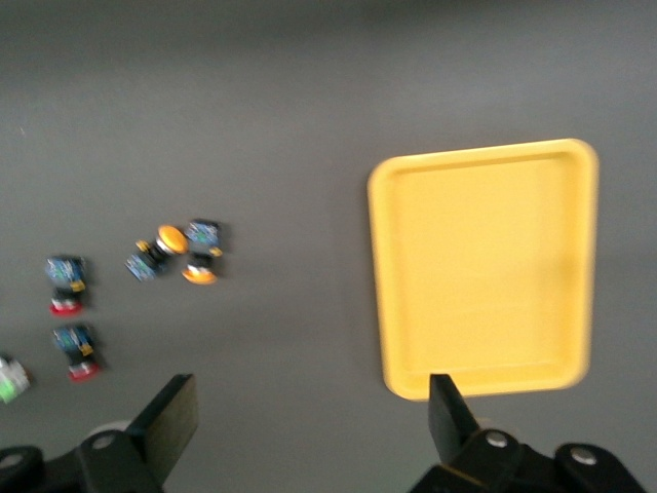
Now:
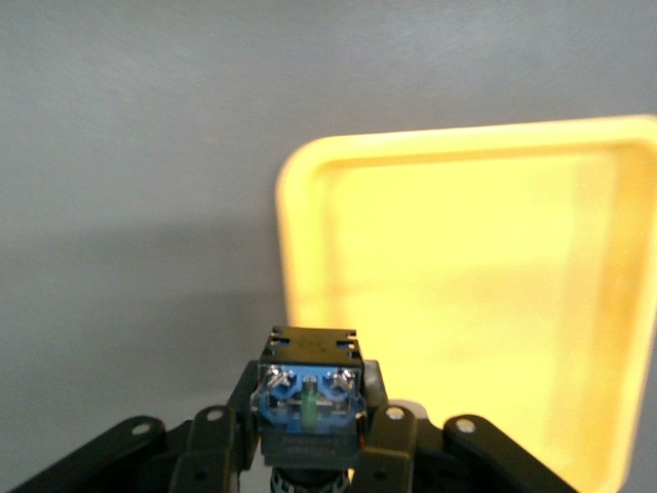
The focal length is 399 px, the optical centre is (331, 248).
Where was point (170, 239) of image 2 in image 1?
[304, 219]
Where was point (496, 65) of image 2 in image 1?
[484, 115]
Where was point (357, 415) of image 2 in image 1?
moved
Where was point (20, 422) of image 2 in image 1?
[209, 333]
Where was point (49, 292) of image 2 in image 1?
[233, 251]
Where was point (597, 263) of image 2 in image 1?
[554, 225]
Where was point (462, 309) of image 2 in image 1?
[473, 256]
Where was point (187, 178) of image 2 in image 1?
[315, 183]
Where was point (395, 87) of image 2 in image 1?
[429, 130]
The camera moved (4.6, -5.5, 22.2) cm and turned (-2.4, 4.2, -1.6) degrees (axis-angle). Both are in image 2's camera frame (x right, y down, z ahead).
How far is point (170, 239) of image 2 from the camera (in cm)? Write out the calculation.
In image 1: (304, 219)
Lens distortion: small
With the camera's turn undone = (304, 219) rotated by (2.4, -4.2, 1.6) degrees = (275, 201)
Parallax in x = 275 - 170 = 105 px
Pixels from centre = 275 - 331 = -56 px
Depth = (focal length * move right - pixels from centre * move ahead) / parallax = (399 * 4.6 - (-56) * 22.2) / 105 = (1835.4 - (-1243.2)) / 105 = 3078.6 / 105 = 29.3 cm
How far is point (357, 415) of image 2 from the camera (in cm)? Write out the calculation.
In image 1: it moved, so can't triangulate
Estimated depth ~ 12.7 cm
